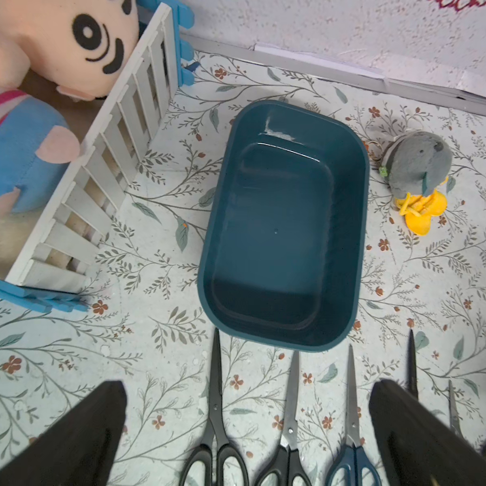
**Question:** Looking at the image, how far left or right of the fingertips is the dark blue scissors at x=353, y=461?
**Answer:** 10.4 cm to the right

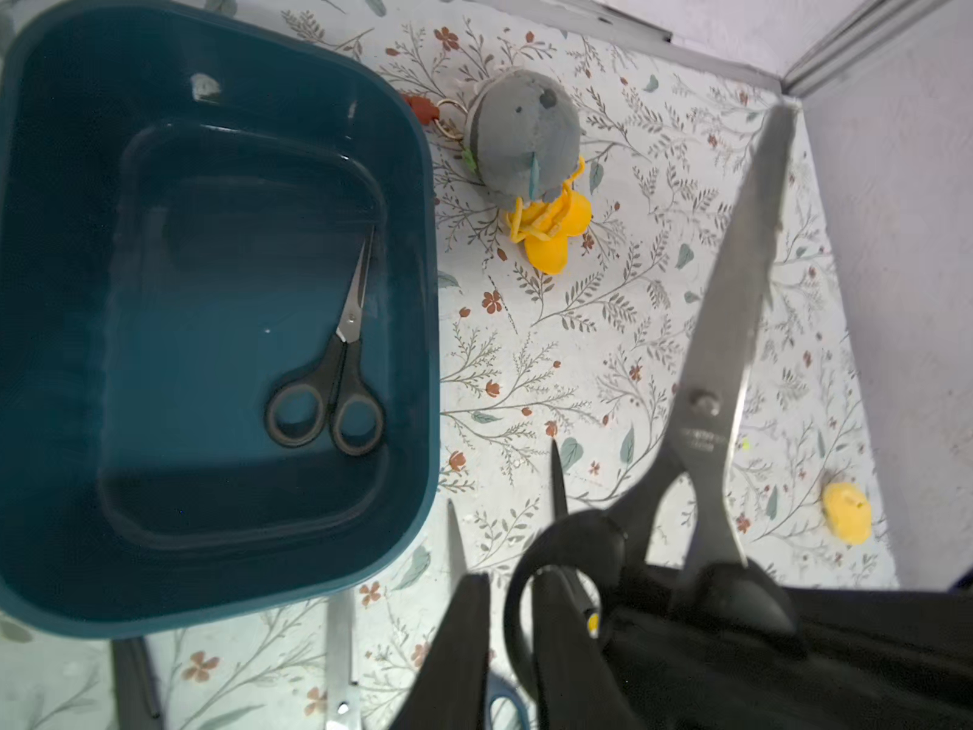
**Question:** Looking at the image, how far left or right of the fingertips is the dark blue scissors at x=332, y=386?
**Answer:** 11.4 cm to the left

